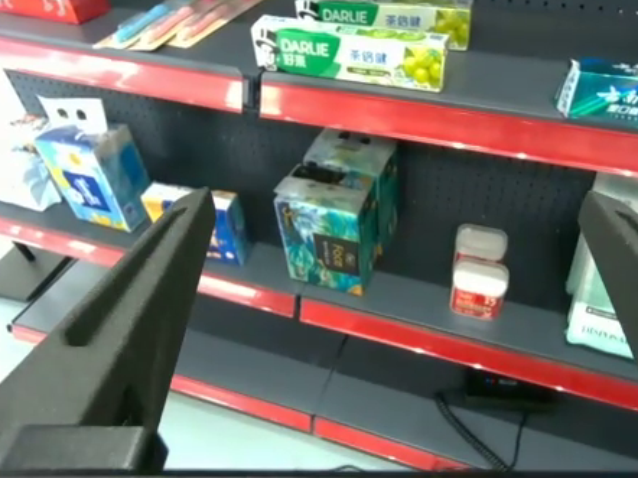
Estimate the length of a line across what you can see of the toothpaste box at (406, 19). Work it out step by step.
True size ≈ 21.2 cm
Opposite edges: (297, 11), (469, 25)
Apparent size = √((469 − 297)² + (25 − 11)²) = 173 px
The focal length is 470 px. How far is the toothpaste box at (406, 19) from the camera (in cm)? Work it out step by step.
Depth = focal length × true size / apparent size = 470 × 21.2 / 173 = 57.6 cm
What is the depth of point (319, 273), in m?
0.770
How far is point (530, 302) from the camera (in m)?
0.783
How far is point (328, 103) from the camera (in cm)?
51.0
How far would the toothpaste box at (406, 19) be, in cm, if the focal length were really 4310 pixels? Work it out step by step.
Depth = focal length × true size / apparent size = 4310 × 21.2 / 173 = 528.2 cm
